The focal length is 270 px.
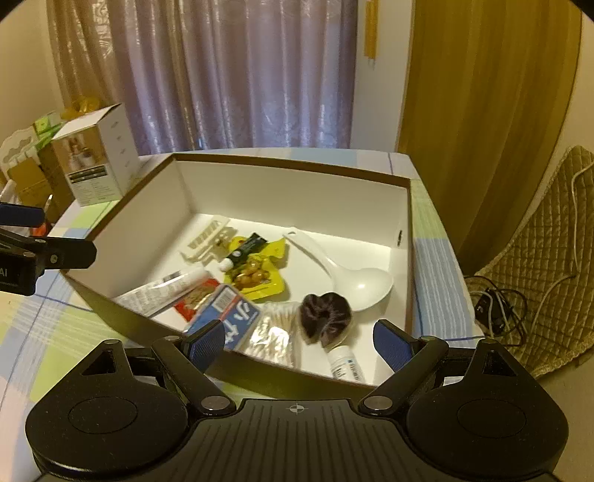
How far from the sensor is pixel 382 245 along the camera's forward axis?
1.265ft

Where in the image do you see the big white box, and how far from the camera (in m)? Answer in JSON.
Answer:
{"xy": [289, 185], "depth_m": 0.359}

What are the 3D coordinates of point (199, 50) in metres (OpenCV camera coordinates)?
(-0.488, -1.041, 1.054)

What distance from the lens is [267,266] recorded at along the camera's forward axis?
34.4cm

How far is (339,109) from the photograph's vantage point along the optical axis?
50.82 inches

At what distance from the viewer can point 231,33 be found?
1003 millimetres

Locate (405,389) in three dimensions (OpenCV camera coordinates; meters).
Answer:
(0.029, 0.035, 0.063)

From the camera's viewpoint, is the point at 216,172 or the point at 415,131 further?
the point at 415,131

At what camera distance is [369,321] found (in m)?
0.309

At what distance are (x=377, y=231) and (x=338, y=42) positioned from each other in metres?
1.170

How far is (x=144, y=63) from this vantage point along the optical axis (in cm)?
103.2

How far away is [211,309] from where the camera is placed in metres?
0.270

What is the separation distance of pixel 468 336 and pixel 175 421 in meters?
0.345

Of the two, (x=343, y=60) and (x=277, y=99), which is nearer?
(x=343, y=60)

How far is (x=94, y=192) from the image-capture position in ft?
1.552

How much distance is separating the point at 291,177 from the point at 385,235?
0.488 ft

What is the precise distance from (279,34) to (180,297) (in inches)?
51.25
